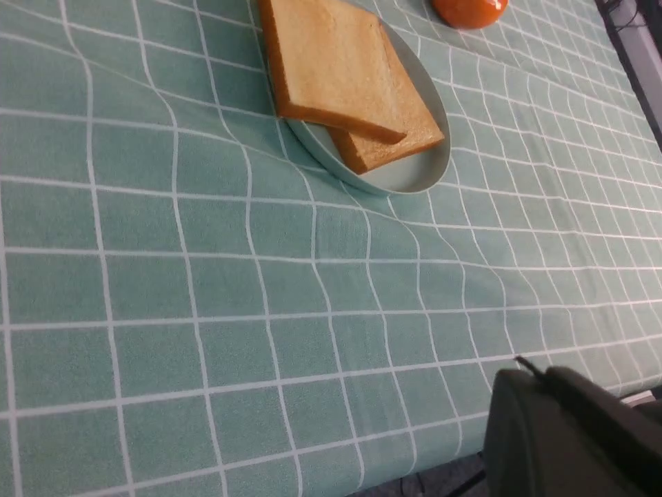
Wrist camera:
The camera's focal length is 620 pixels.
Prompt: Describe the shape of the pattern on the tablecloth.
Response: The pattern is a grid of squares formed by crossing lines.

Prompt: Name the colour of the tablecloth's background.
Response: Muted green with a bluish tint

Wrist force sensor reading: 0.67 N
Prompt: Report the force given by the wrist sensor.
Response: The wrist force sensor reads 0.67 N.

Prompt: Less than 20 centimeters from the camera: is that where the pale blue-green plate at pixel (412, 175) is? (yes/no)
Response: No.

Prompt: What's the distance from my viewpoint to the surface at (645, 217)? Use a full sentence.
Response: The depth of the surface at (645, 217) is 80.7 centimeters.

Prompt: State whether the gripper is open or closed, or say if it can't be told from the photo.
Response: It can't be told for certain, because only a dark part at the lower right edge is in view.

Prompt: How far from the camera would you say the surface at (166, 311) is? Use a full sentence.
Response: The range from the camera to the surface at (166, 311) is 32.2 centimeters.

